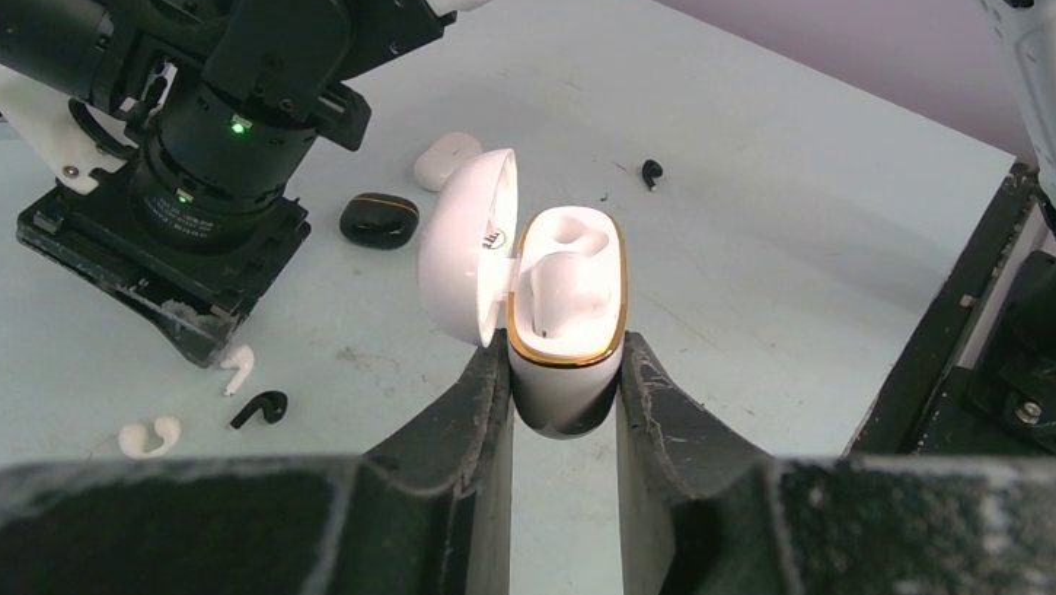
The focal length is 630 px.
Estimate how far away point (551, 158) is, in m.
0.552
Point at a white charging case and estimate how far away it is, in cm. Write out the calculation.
Pixel: (551, 274)
Edge pixels: (445, 184), (616, 372)
Span in pixels = sqrt((616 - 445)^2 + (372 - 184)^2) = 254 px
True span: about 4.8 cm
Distance from the camera = focal length * true span / span in pixels = 630 * 4.8 / 254 = 11.9 cm
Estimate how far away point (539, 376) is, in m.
0.112
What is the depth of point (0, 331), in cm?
37.7
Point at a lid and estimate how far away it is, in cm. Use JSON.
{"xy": [465, 266], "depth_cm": 10.7}
